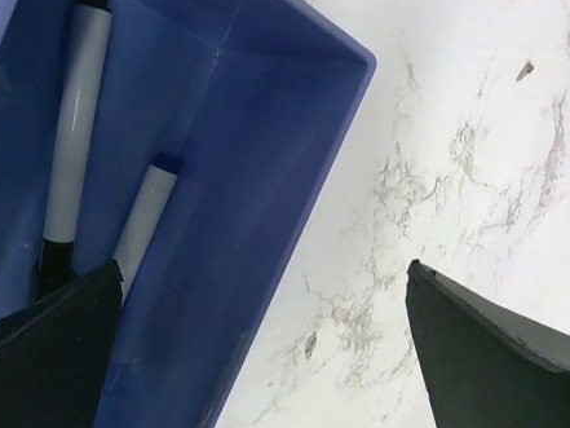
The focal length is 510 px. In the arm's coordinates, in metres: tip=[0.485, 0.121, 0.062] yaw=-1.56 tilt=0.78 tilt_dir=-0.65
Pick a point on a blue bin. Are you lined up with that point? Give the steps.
Blue bin: at (228, 76)
Spot straight below the gripper: (200, 233)
Gap right in the image ≈ 0.006 m
Gap up in the image ≈ 0.056 m
Image right, in the arm's axes = (cos(yaw), sin(yaw)) = (cos(-1.56), sin(-1.56)) = (0.011, -1.000)
Image up, in the arm's axes = (-sin(yaw), cos(yaw)) = (1.000, 0.011)
Move = gap right · image right + gap up · image up = 0.006 · (0.011, -1.000) + 0.056 · (1.000, 0.011) = (0.056, -0.005) m
Goal = tip + move = (0.485, 0.121) + (0.056, -0.005) = (0.541, 0.116) m
Distance to move = √(0.056² + (-0.005)²) = 0.056 m
Lined up (within 0.02 m)? 0.056 ≥ 0.02, so no
